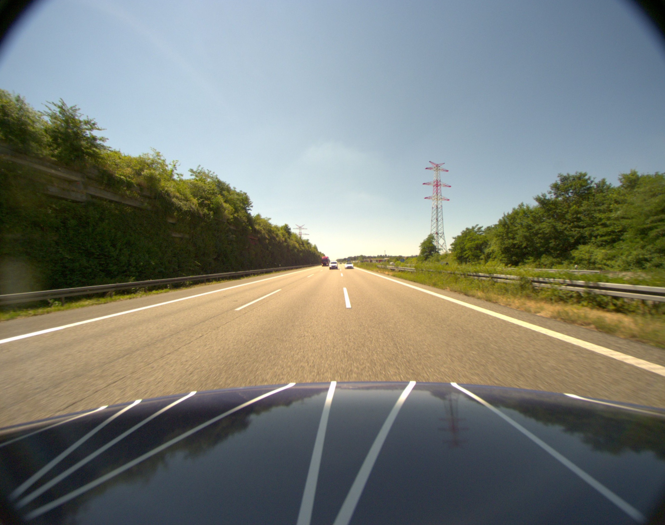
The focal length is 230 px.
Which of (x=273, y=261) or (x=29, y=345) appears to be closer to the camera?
(x=29, y=345)

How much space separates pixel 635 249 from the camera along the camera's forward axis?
2347 centimetres

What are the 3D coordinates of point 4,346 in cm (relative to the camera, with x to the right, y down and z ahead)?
(-749, 186, 531)

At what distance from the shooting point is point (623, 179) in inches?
1032

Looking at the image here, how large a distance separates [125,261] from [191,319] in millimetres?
11454

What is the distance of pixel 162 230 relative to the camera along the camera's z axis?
62.3 feet

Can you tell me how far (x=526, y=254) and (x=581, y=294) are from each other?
149 feet

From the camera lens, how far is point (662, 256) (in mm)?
21502

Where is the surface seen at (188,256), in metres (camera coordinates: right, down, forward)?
(-13.50, -0.84, 21.75)

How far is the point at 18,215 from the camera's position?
34.4 ft

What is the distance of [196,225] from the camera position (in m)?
24.0

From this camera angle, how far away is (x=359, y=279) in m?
20.4

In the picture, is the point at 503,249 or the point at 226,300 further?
the point at 503,249

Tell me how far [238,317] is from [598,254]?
39.1 meters

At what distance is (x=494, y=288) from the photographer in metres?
9.60

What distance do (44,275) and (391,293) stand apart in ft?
54.7

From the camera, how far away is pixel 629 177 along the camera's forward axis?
81.6 ft

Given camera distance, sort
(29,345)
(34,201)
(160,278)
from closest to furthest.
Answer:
(29,345) → (34,201) → (160,278)

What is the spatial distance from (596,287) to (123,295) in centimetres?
2068

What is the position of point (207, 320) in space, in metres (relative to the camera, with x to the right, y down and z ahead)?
(-3.80, 1.67, 7.03)

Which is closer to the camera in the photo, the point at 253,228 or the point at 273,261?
the point at 253,228

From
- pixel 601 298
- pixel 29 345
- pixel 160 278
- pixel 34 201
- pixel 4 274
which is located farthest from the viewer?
pixel 160 278

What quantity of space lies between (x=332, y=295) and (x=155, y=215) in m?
17.1
